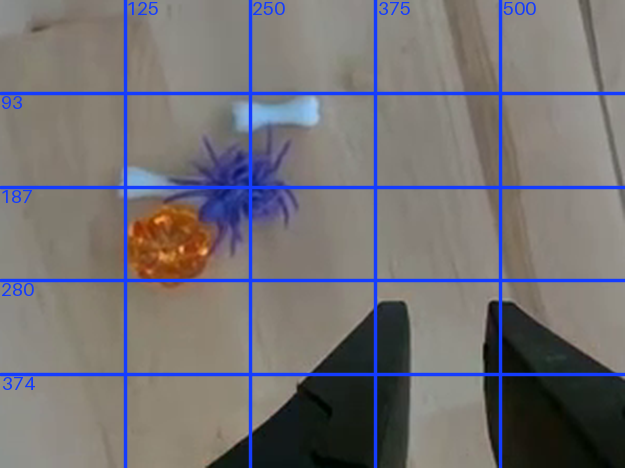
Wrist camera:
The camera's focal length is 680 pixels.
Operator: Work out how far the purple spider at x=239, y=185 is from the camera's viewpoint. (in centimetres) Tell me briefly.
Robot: It's roughly 20.1 centimetres from the lens.
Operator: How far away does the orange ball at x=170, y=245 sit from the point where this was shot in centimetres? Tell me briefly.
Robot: It's about 19.9 centimetres away.
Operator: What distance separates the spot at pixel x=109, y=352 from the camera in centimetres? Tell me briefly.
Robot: Roughly 21.0 centimetres from the viewpoint.
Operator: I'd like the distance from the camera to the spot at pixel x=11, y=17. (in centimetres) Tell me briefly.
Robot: It's about 20.1 centimetres away.
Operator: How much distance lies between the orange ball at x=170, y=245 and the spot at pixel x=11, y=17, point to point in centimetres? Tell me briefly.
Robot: Roughly 7.9 centimetres in a straight line.
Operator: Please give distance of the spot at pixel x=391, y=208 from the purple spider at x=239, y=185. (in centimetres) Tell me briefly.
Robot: ~4.7 centimetres
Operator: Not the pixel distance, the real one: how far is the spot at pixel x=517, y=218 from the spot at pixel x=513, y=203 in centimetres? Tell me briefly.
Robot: roughly 0.5 centimetres
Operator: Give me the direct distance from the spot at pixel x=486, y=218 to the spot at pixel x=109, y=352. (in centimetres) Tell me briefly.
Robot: About 12.1 centimetres apart.
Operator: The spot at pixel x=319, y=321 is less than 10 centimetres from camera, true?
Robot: No.
